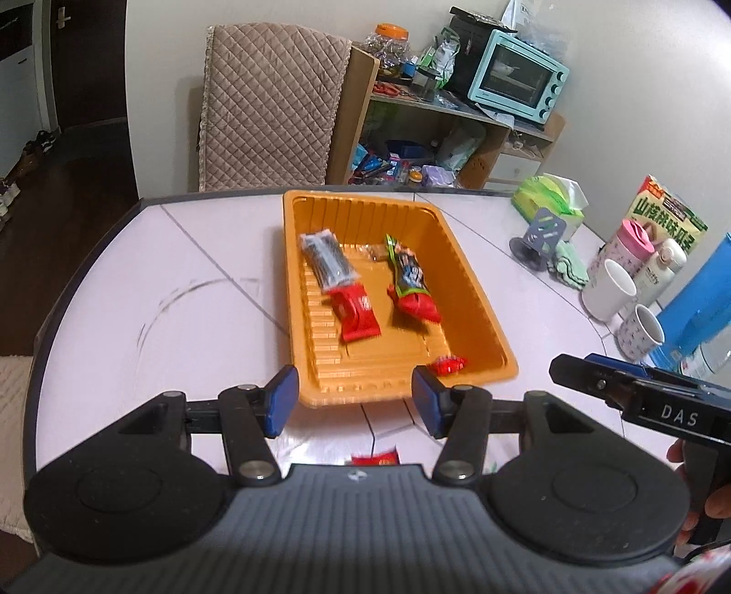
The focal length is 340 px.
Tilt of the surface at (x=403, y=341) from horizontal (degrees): 0
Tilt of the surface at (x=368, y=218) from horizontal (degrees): 76
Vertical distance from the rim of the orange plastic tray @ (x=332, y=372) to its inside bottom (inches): 2.5
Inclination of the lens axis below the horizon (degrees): 47
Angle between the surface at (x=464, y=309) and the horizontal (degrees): 77
